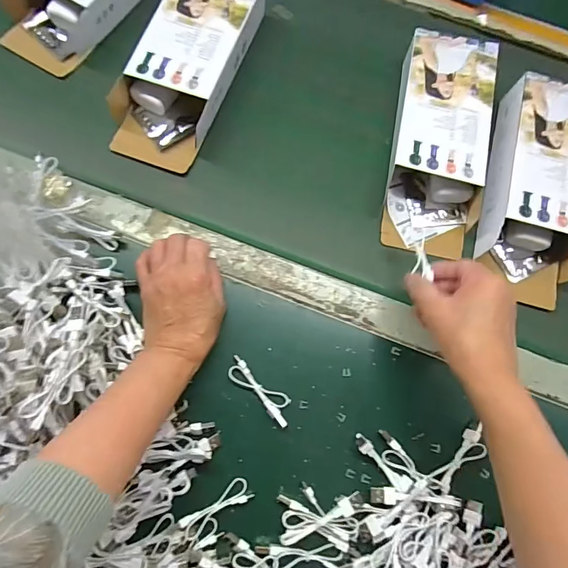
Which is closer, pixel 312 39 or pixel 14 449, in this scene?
pixel 14 449

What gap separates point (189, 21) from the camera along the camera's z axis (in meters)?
0.45

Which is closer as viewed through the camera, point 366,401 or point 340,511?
point 340,511

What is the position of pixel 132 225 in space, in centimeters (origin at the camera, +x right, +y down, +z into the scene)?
(-16.3, -6.2, 43.7)

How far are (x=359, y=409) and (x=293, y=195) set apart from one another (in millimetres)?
255

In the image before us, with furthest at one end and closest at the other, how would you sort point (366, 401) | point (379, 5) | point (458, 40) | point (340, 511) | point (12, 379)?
point (379, 5), point (458, 40), point (366, 401), point (340, 511), point (12, 379)

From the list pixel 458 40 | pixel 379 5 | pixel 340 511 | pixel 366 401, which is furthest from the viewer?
pixel 379 5

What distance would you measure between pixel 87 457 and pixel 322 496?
0.21m

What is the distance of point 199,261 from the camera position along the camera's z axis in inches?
14.95

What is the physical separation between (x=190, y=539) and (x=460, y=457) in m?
0.25

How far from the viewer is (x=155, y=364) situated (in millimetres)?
334

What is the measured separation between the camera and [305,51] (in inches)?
20.24

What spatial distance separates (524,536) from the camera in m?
0.29

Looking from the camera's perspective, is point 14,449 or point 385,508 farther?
point 385,508

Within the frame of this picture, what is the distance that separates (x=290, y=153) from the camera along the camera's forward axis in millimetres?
492

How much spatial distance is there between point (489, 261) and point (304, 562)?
0.35 m

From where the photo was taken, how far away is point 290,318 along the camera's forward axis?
41.6 centimetres

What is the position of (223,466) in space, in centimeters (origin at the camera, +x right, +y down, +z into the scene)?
(-5.6, 16.9, 37.3)

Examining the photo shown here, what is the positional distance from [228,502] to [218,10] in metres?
0.51

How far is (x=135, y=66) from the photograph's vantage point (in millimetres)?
437

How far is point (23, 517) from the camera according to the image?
8.14 inches

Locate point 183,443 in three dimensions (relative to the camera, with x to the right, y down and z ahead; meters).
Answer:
(-0.092, 0.145, 0.367)

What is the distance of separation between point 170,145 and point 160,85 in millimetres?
61
